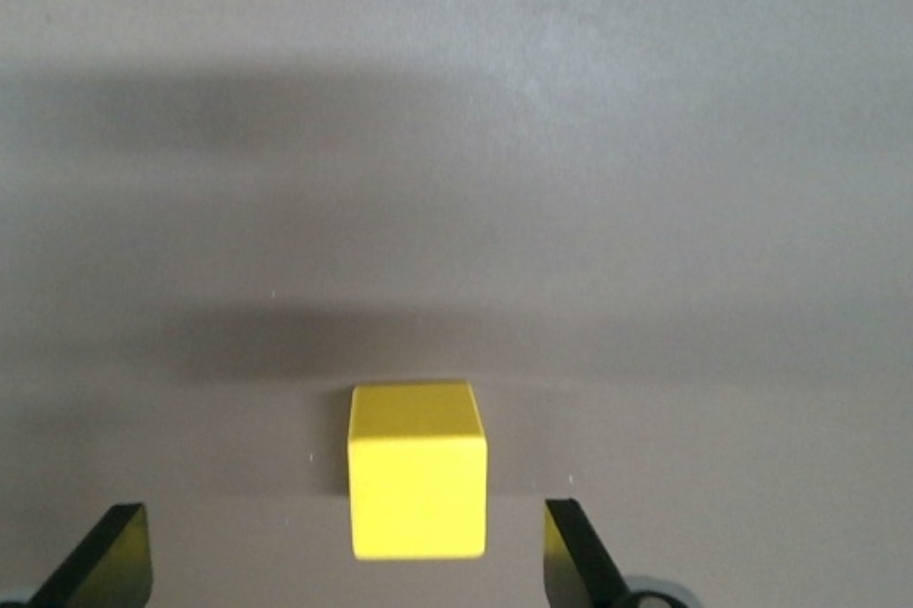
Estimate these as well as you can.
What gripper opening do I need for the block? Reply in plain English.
Just about 4.9 centimetres.
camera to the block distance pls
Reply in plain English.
23.9 centimetres, roughly.
